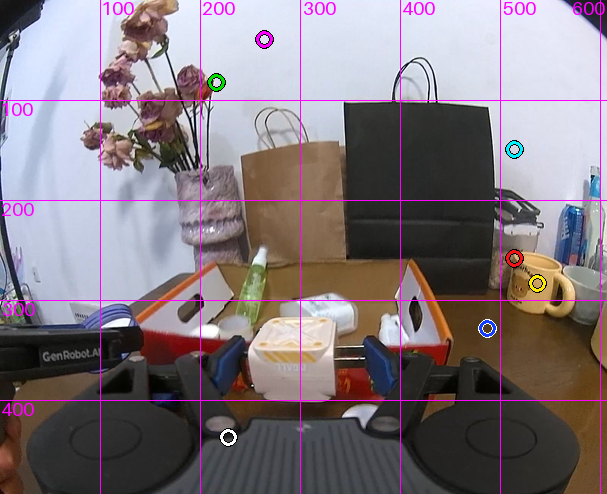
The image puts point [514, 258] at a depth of 37.5 cm.
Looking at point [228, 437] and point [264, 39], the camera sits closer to point [228, 437].
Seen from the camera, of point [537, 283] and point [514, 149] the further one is point [514, 149].
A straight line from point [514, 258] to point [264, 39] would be 66.2 cm long.
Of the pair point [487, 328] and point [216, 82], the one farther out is point [216, 82].
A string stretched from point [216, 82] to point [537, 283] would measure 75.2 cm.
